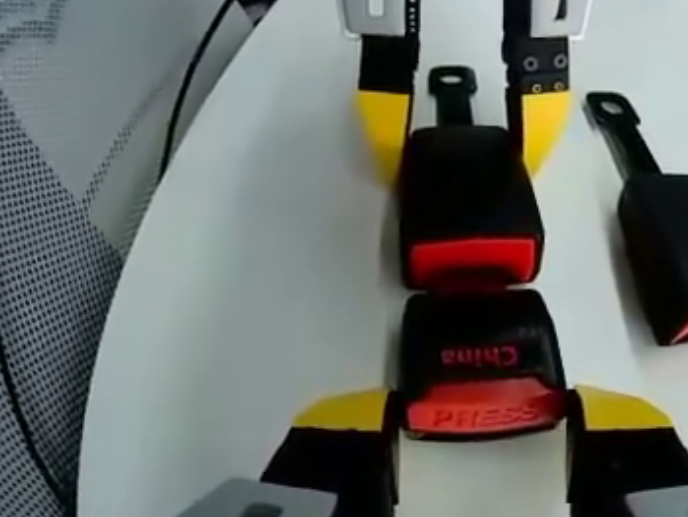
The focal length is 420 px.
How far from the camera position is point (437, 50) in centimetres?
25.8

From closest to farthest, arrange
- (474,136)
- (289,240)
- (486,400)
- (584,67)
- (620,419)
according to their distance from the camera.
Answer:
(620,419) → (486,400) → (474,136) → (289,240) → (584,67)

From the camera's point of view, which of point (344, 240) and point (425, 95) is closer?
point (344, 240)

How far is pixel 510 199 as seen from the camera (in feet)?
0.458

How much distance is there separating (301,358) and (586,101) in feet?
0.682

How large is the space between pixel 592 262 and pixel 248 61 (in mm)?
271

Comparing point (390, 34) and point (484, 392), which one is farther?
point (390, 34)

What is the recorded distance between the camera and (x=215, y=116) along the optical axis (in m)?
0.252

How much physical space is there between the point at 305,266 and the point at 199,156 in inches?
4.27

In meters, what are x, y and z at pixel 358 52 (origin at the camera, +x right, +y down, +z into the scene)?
(0.004, -0.145, 0.271)

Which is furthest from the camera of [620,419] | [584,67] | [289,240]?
[584,67]

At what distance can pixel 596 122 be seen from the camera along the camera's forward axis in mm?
193

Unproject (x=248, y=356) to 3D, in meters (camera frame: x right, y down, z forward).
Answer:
(-0.039, 0.038, 0.159)

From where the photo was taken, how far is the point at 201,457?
139mm

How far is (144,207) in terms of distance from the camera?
23.4 centimetres

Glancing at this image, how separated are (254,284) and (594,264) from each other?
144mm

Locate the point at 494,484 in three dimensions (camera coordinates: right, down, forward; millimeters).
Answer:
(43, 76, 116)

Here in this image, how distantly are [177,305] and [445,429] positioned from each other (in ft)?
0.408

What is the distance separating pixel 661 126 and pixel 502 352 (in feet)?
0.629

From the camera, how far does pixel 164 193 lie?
21.9cm

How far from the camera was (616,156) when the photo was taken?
0.180 m

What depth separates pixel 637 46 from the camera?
0.773 feet

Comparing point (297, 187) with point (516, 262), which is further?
point (297, 187)
